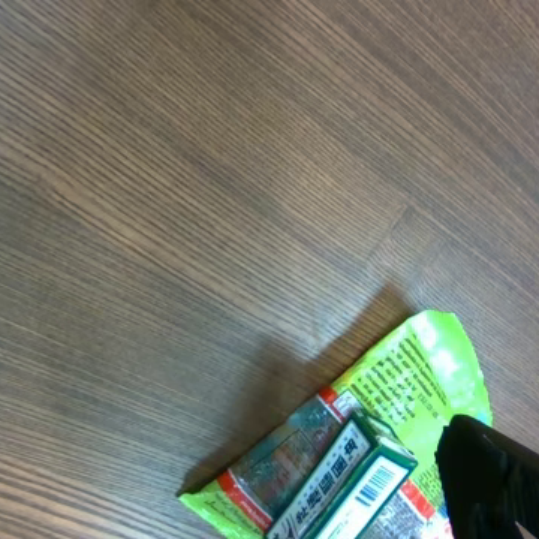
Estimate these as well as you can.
Prompt: How far laterally do the gripper fingers have to travel to be aligned with the green packet at pixel (413, 382)? Answer in a sentence.
Response: It comes to 11.9 cm to the right.

Prompt: How much distance separates the camera from the green packet at pixel (413, 382)? Tell me briefly.
Response: Looks like 27.0 cm.

